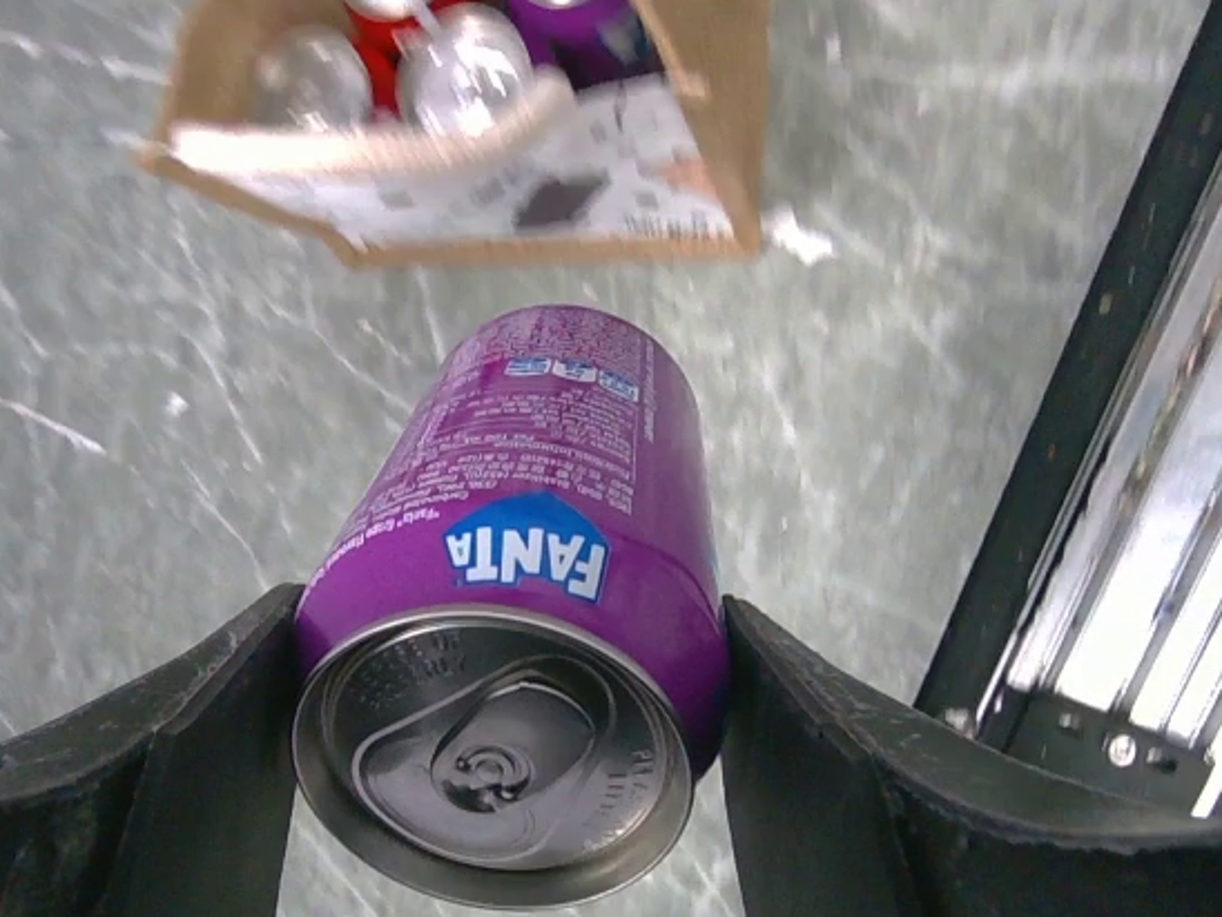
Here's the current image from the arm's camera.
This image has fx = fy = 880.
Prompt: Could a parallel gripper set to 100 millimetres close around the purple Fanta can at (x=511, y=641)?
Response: yes

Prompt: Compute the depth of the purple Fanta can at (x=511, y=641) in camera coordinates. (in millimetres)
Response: ~107 millimetres

